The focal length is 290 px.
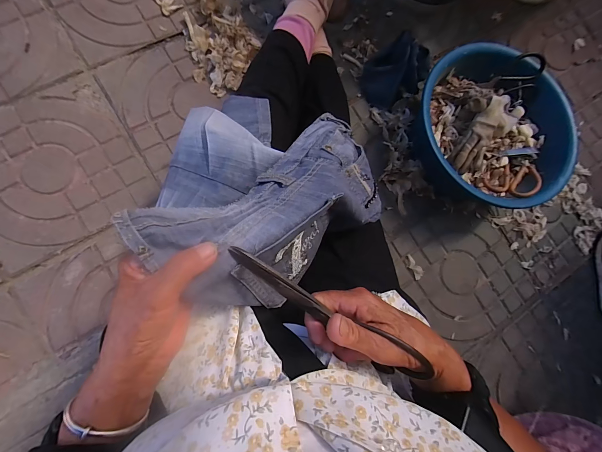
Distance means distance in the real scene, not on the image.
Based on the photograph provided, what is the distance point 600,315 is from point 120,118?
1.07m

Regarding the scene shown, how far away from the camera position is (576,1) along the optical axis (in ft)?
2.56

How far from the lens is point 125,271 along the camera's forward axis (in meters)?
0.21

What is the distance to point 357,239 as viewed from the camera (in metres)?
0.37

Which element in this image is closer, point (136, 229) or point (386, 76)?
point (136, 229)

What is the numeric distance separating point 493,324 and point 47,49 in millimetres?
1083

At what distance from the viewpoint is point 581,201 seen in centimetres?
65.8

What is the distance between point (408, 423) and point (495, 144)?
1.926ft

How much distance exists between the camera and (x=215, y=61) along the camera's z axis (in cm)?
60.2

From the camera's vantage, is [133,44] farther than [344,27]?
No

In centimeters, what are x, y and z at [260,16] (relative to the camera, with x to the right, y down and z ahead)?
(-9.2, -48.0, 65.3)

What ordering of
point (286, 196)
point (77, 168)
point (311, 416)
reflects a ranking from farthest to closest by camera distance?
1. point (77, 168)
2. point (286, 196)
3. point (311, 416)

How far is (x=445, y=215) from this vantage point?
64.0cm

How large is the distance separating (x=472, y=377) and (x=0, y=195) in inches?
31.01

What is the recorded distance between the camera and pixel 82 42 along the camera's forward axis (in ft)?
1.94

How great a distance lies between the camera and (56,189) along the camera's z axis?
54.3 centimetres

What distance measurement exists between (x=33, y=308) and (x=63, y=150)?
0.979 feet

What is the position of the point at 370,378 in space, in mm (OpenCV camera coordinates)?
(66, 145, 271)

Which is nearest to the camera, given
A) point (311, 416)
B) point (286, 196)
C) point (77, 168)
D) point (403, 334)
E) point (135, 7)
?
point (311, 416)

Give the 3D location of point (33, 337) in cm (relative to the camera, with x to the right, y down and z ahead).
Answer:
(-47.6, 19.8, 50.7)

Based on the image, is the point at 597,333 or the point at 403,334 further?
the point at 597,333

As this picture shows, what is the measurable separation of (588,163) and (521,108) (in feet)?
0.90

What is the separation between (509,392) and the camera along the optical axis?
0.58m
